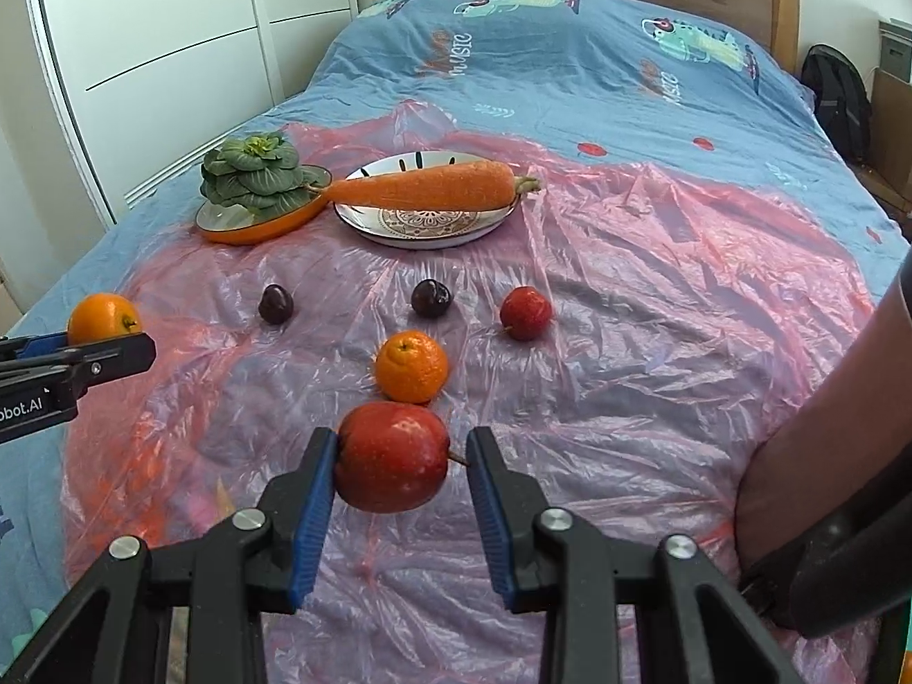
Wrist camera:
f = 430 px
Operator: If the camera focused exactly on the small red fruit at pixel (526, 311), would the small red apple at pixel (392, 464) be blurred because it lies behind the focus or in front of the focus?
Robot: in front of the focus
Operator: A scan reads the image's pixels row by row starting from the bottom. Which does it reach first, the small red apple at pixel (392, 464) or the small red fruit at pixel (526, 311)?
Robot: the small red apple
Operator: If something moved straight from the lens to each object at the same pace, which trip, to the small red fruit at pixel (526, 311) or the small red apple at pixel (392, 464), would be slower?
Robot: the small red fruit
Operator: If the photo were read like a map with north at the top, which of the small red fruit at pixel (526, 311) or the small red apple at pixel (392, 464) would be further south?
Robot: the small red apple
